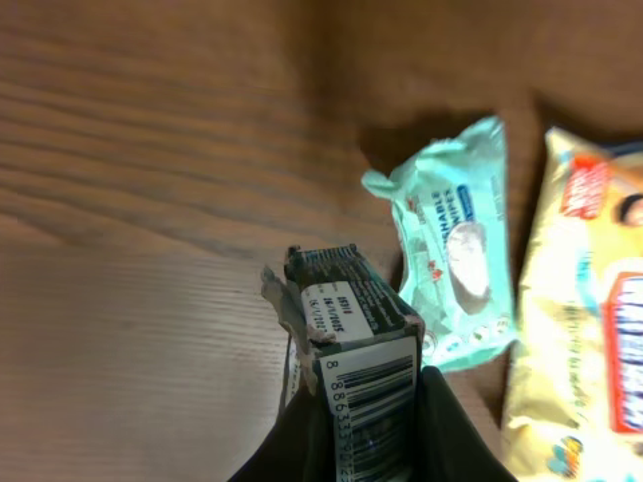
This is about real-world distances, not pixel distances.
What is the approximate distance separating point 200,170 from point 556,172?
172 millimetres

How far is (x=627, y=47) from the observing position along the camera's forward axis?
206 millimetres

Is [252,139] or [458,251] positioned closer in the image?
[458,251]

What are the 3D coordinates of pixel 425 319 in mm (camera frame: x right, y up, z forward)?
(48, -36, 196)

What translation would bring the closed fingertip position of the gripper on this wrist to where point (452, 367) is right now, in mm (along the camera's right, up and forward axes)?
(58, -31, 121)

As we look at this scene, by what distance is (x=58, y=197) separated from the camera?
22.5cm

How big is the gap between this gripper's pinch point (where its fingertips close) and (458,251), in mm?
117

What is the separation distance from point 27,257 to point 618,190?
11.35 inches

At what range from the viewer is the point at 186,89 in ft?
0.698

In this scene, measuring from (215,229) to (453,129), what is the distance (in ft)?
0.432

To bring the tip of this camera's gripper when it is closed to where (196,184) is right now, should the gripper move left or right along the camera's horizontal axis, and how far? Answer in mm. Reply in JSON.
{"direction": "left", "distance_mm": 70}

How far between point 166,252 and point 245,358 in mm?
71

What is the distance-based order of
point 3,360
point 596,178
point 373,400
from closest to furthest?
point 373,400, point 596,178, point 3,360

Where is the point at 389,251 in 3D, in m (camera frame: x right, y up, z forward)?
(0.036, -0.005, 0.230)

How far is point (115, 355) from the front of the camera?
244 millimetres

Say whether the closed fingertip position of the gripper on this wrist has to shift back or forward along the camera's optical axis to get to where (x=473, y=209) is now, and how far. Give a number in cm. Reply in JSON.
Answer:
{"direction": "forward", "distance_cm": 9.7}

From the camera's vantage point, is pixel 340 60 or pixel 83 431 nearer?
pixel 340 60

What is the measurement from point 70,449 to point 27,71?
0.659ft

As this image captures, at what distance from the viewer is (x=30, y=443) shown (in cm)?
25.6

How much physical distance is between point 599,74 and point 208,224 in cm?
21.4

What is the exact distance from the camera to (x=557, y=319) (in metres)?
0.204

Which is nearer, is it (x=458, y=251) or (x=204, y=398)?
(x=458, y=251)

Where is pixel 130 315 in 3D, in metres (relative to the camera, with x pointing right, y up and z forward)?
(-0.100, -0.039, 0.239)

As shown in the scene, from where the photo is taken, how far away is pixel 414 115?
214 mm

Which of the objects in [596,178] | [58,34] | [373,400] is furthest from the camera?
[58,34]

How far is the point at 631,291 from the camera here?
0.201m

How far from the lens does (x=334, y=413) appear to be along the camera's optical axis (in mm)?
76
